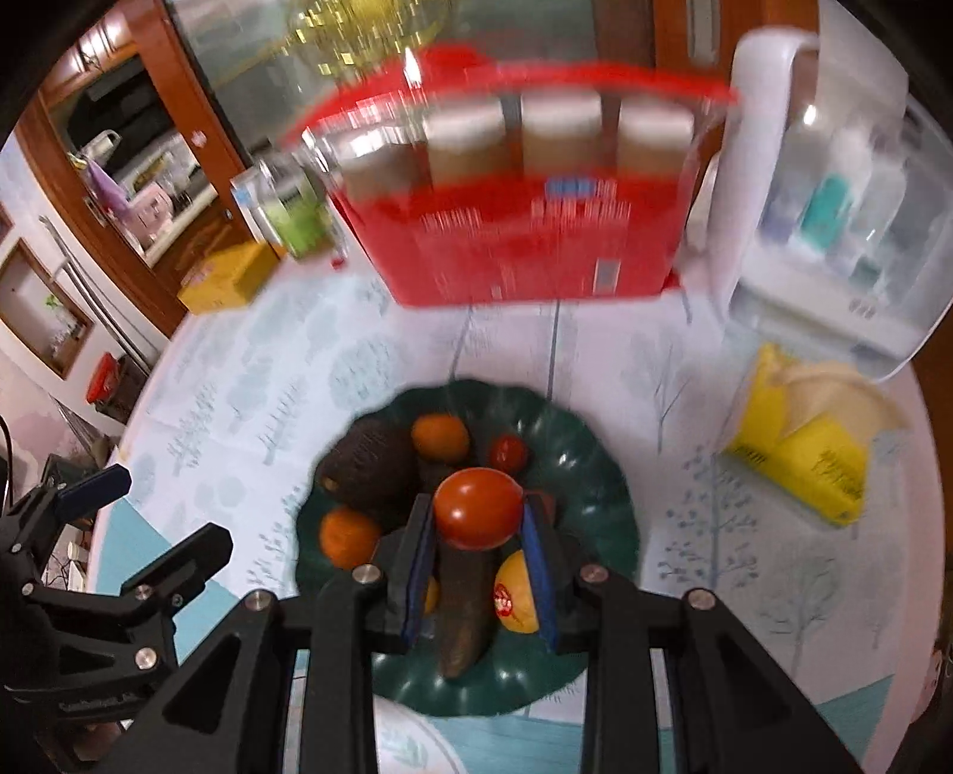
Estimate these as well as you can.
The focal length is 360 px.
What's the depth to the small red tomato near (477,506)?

That's 4.4 in.

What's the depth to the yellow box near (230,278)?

That's 16.3 in.

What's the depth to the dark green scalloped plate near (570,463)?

That's 9.5 in.

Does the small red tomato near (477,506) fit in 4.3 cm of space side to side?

Yes.

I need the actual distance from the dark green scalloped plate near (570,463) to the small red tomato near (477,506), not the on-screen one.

Best guess: 5.7 in.

